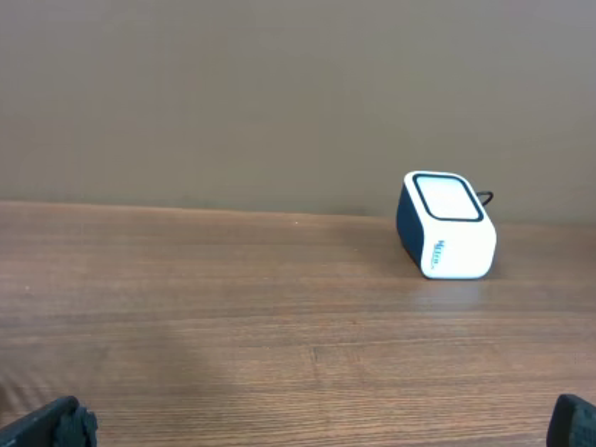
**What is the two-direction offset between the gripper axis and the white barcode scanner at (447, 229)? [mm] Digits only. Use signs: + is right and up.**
[140, -124]

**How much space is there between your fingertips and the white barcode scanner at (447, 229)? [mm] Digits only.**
440

